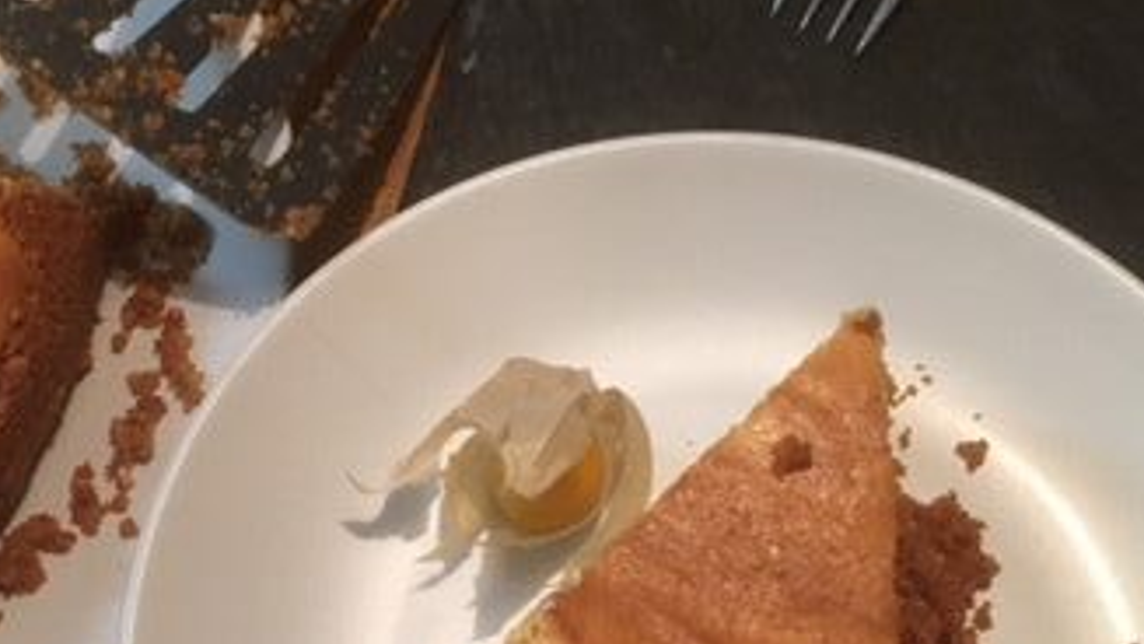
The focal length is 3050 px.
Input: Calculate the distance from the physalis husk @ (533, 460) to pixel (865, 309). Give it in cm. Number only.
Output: 6.4
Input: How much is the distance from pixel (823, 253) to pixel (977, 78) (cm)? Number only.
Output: 6.2
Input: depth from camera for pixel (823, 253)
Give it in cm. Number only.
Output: 50.4
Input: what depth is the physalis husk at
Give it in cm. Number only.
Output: 48.4
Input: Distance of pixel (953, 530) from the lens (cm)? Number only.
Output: 49.1
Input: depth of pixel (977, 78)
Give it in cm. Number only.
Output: 54.3
